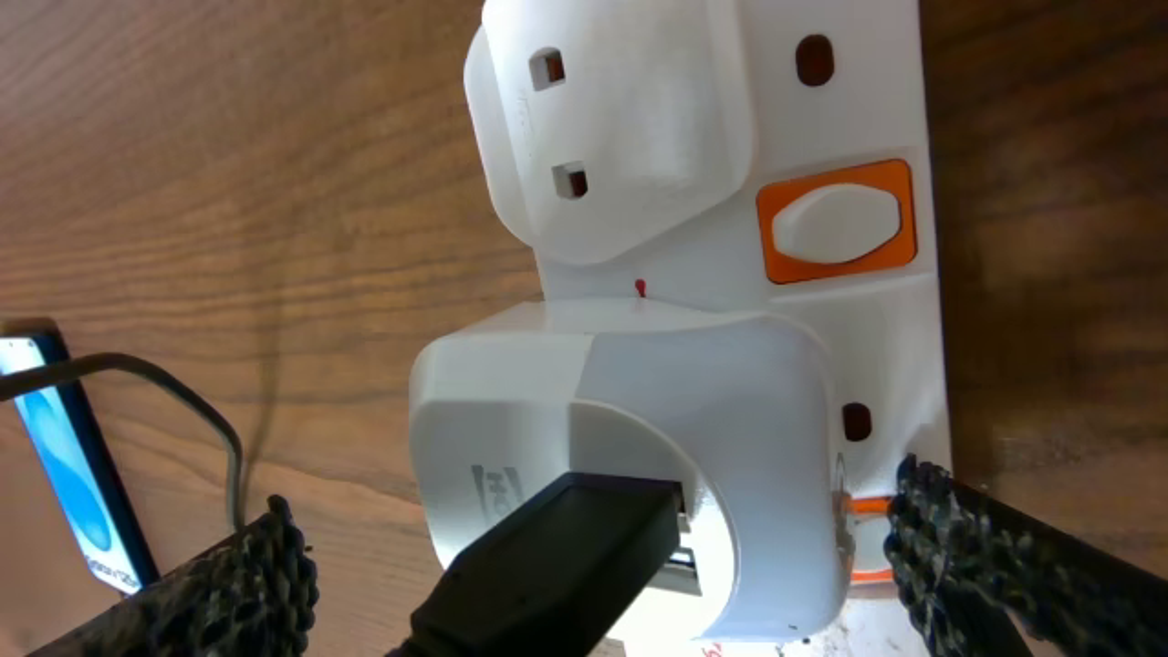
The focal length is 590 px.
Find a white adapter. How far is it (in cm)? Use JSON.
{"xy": [703, 135], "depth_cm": 8.6}
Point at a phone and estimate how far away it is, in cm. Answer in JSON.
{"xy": [55, 411], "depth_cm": 30.4}
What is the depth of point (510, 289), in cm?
14.8
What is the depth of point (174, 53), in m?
0.184
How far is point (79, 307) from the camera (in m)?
0.274
